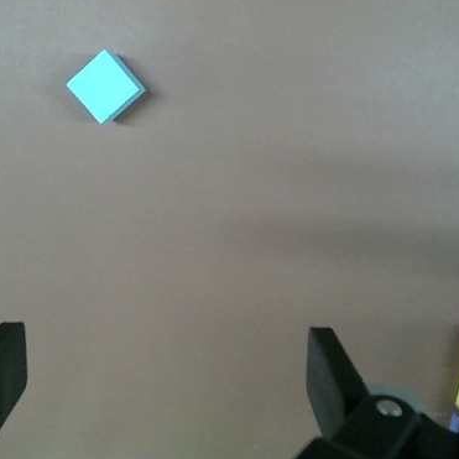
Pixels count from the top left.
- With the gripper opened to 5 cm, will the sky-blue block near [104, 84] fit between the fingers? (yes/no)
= no
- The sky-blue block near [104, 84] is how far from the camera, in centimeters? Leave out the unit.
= 53.4
